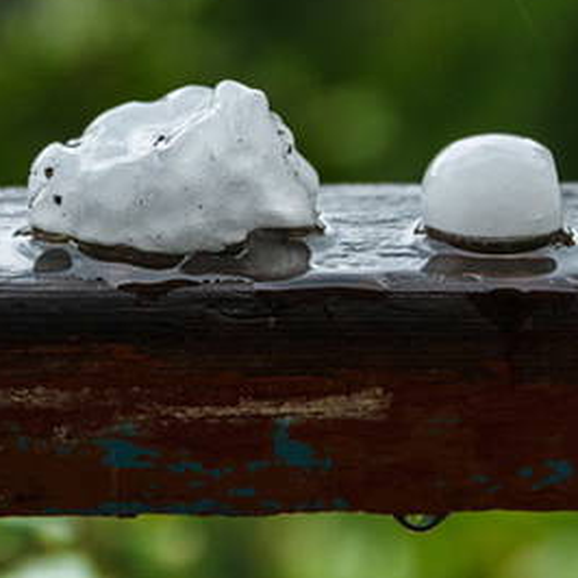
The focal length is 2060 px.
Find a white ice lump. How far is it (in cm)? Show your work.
Location: (177, 174)
Edge pixels: (29, 190), (307, 161)
Size in pixels = sqrt((307 - 29)^2 + (190 - 161)^2) = 280 px
Physical size: about 4.8 cm
Depth = focal length * physical size / size in pixels = 2060 * 4.8 / 280 = 35.3 cm
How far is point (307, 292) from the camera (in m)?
0.33
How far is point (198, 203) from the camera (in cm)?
34.7
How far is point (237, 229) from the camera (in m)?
0.35
